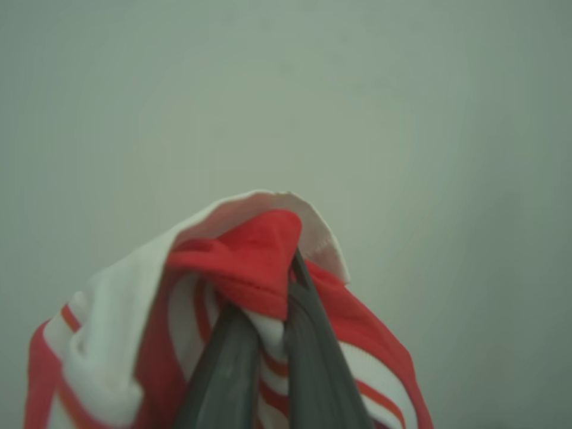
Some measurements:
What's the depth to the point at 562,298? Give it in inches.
About 25.3 in.
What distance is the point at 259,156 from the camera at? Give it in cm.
About 49.4 cm.
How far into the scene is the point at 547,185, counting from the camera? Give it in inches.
About 23.4 in.
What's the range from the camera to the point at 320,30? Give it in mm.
About 509 mm.
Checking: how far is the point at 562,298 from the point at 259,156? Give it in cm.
About 75.5 cm.
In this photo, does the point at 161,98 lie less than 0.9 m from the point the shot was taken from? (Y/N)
Y.
